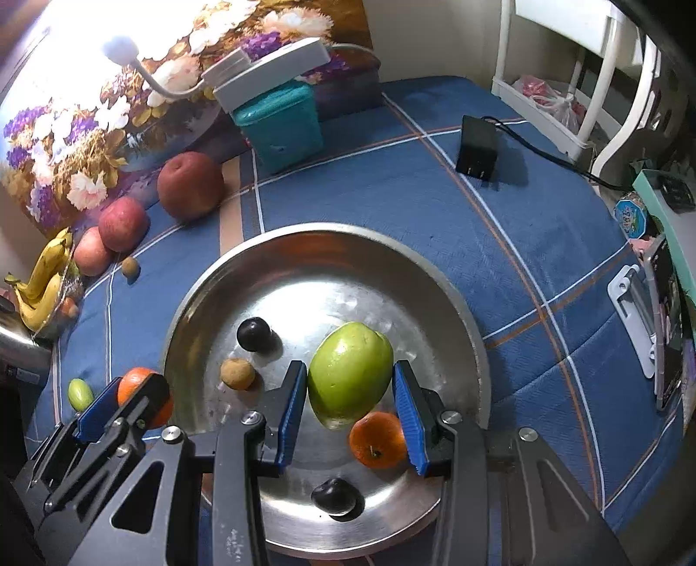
Is the large green fruit located at x=351, y=366 broader than 2.4 inches? True or false?
False.
Can you tell me if the metal bowl located at x=308, y=277 is right or left of the brown fruit located at x=189, y=181 in this shot?
Right.
The brown fruit located at x=189, y=181 is the target. Which way does the orange fruit located at x=375, y=439 have to move in the image to reach it, right or left?
Left.
I need the large green fruit located at x=351, y=366 at the brown fruit located at x=189, y=181. Do I move it left or right in the picture?
Left.
